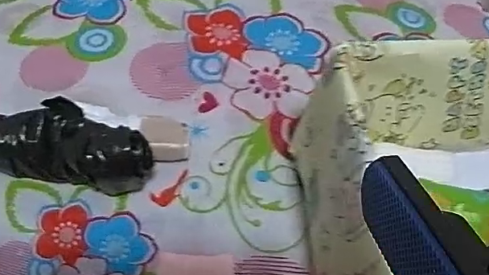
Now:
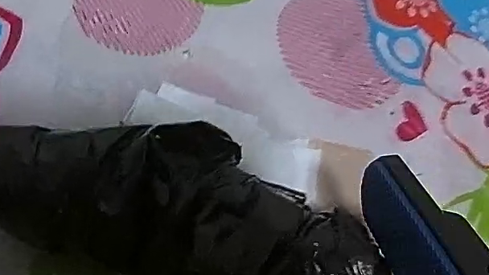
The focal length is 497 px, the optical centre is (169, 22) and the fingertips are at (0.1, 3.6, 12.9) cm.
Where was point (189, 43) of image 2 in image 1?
[81, 81]
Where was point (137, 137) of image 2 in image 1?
[40, 112]
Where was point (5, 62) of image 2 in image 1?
out of view
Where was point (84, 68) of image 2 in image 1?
[27, 101]
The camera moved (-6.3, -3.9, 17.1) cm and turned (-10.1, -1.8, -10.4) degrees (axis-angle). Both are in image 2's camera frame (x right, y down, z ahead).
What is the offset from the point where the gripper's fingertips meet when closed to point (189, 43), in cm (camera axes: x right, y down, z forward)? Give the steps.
In image 1: (81, 81)
Lens distortion: small
With the camera's turn undone = (81, 81) rotated by (10.1, 1.8, 10.4) degrees = (96, -22)
Disparity in x = 96 - 189 = -93 px
Pixels from centre = 96 - 169 = -73 px
Depth = (focal length * move right - pixels from centre * move ahead) / disparity = (497 * (-6.3) - (-73) * 17.1) / (-93) = (-3131.1 - (-1248.3)) / (-93) = -1882.8 / (-93) = 20.2 cm
Right of the camera = (x - centre x) * depth / focal length = (189 - 169) * 20.2 / 497 = 0.8 cm
Down from the camera = (y - centre y) * depth / focal length = (43 - 22) * 20.2 / 497 = 0.9 cm
From the fingertips = (right, down, depth) - fingertips = (0.8, 0.9, 20.2) - (0.1, 3.6, 12.9) = (0.7, -2.7, 7.3) cm
Between the fingers? no
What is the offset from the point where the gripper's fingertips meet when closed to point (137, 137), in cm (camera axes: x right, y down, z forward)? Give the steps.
In image 1: (40, 112)
Lens distortion: small
With the camera's turn undone = (40, 112) rotated by (10.1, 1.8, 10.4) degrees = (52, 1)
Disparity in y = 1 - 137 = -136 px
Pixels from centre = 1 - 22 = -21 px
Depth = (focal length * move down - pixels from centre * move ahead) / disparity = (497 * (-3.9) - (-21) * 17.1) / (-136) = (-1938.3 - (-359.1)) / (-136) = -1579.2 / (-136) = 11.6 cm
Right of the camera = (x - centre x) * depth / focal length = (137 - 169) * 11.6 / 497 = -0.7 cm
Down from the camera = (y - centre y) * depth / focal length = (137 - 22) * 11.6 / 497 = 2.7 cm
From the fingertips = (right, down, depth) - fingertips = (-0.7, 2.7, 11.6) - (0.1, 3.6, 12.9) = (-0.8, -0.9, -1.3) cm
Between the fingers? maybe
